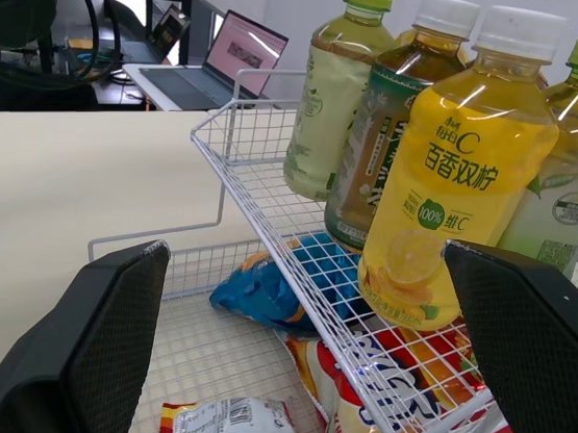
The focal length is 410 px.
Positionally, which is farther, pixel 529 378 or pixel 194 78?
pixel 194 78

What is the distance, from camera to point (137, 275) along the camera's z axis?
80 mm

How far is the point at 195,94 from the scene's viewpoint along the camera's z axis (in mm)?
1166

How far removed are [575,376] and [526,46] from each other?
14.1cm

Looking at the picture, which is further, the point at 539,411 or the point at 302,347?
the point at 302,347

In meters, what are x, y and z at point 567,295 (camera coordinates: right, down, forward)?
(0.047, 0.013, 0.070)

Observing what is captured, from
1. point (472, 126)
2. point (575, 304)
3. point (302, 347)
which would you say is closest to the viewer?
point (575, 304)

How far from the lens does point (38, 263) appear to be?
391 millimetres

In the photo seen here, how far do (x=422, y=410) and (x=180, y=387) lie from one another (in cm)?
17.8

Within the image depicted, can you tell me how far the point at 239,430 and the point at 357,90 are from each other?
8.73 inches

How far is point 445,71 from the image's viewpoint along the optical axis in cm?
21.3

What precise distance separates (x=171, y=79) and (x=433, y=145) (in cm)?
119.7

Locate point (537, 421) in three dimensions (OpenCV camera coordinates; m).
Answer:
(0.042, 0.035, 0.070)

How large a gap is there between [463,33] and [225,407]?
26.4cm

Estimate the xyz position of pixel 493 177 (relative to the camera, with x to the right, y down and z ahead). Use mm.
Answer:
(85, -16, 171)

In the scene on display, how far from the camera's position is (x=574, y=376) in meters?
0.06

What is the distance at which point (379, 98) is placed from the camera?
8.58 inches

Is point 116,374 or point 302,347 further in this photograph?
point 302,347

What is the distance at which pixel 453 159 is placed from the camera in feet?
0.56

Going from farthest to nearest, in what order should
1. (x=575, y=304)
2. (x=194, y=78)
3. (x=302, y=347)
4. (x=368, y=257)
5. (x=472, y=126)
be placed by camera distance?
(x=194, y=78)
(x=302, y=347)
(x=368, y=257)
(x=472, y=126)
(x=575, y=304)

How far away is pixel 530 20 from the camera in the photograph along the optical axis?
15.6 centimetres

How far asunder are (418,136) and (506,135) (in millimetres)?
35

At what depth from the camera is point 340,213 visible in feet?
0.85
